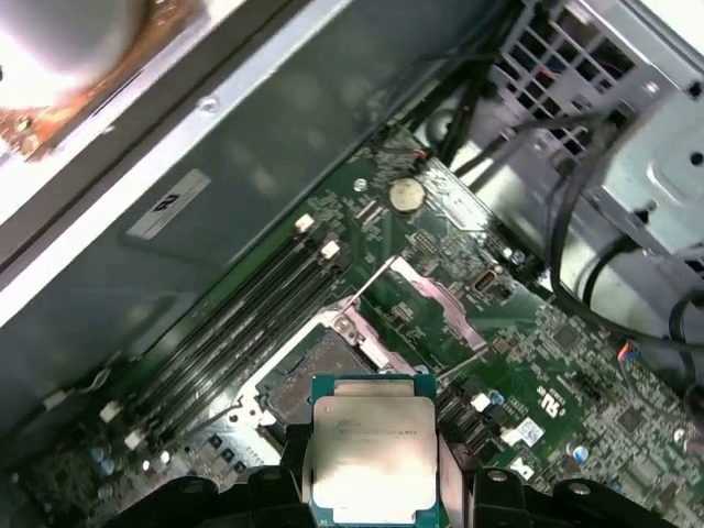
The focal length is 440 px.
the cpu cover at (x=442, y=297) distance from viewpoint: 25.2 centimetres
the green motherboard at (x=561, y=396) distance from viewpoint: 24.7 centimetres
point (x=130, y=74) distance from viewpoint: 28.2 centimetres
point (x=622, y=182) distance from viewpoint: 17.3 centimetres
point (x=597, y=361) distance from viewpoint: 24.9 centimetres
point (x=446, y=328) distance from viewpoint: 25.1 centimetres
